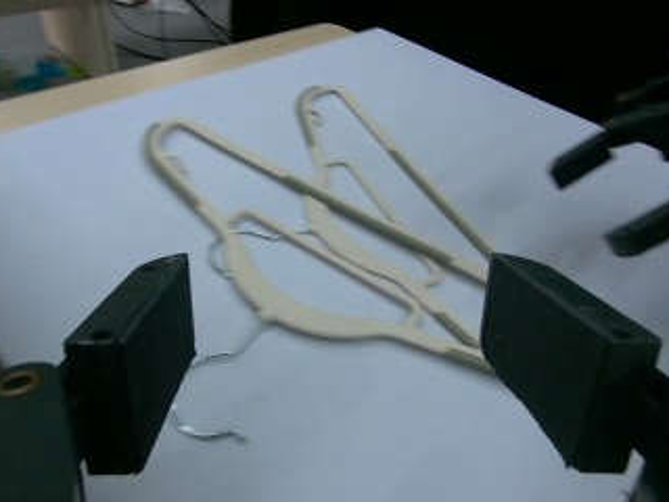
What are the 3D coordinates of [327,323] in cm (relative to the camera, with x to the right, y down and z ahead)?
(-0.5, 4.6, 28.8)

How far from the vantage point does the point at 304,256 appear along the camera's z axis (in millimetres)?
328

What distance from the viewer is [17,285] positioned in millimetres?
273

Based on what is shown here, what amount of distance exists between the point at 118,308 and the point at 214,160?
33.8 cm

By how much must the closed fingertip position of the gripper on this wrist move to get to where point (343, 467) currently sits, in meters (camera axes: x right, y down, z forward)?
(0.003, 0.101, 0.114)

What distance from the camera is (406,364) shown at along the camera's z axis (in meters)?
0.277

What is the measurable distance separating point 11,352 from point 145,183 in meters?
0.165

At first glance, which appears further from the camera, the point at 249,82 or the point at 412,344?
the point at 249,82

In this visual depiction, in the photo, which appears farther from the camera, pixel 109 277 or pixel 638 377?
pixel 109 277

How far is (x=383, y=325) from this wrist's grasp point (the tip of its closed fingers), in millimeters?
185

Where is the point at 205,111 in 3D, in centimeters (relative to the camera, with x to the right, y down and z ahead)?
(-13.0, -14.0, 44.7)

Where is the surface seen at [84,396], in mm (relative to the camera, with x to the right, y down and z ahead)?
(-38, 22, 66)

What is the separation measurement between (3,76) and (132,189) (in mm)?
1893

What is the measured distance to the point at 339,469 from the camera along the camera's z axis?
0.227 metres

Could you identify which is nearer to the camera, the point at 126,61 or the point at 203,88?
the point at 203,88

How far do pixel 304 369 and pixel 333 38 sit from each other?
0.574m

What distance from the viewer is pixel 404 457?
0.779ft

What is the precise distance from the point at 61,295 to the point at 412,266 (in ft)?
0.779

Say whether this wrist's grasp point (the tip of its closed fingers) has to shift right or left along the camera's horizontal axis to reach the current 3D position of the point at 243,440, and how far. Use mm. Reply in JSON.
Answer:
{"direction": "left", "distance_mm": 48}

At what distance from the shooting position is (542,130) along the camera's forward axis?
51.9 cm

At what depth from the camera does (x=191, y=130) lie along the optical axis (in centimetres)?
41.6

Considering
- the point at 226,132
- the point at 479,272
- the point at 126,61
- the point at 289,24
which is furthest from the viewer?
the point at 126,61

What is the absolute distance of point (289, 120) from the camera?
459mm

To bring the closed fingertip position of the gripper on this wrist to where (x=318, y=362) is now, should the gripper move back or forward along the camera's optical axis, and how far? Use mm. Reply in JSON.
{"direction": "forward", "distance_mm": 155}

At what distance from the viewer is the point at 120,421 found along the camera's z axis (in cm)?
6.8

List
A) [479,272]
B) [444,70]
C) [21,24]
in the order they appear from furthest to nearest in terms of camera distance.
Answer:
1. [21,24]
2. [444,70]
3. [479,272]

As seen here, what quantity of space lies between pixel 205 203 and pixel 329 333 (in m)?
0.147
